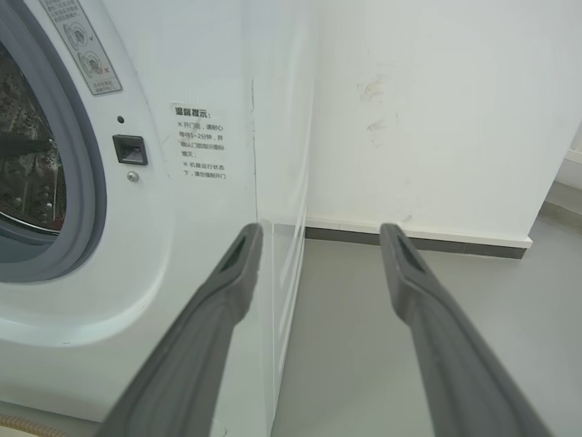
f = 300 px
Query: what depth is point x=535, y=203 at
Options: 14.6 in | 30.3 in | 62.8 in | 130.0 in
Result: 30.3 in
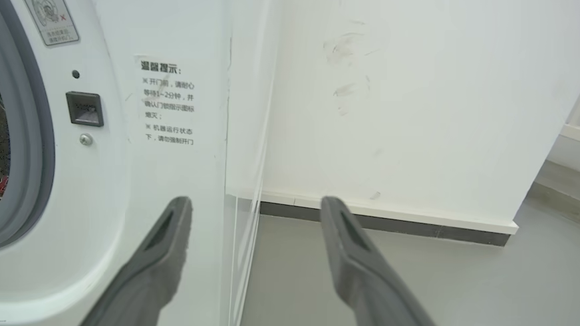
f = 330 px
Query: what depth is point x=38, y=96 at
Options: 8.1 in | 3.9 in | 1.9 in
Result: 8.1 in
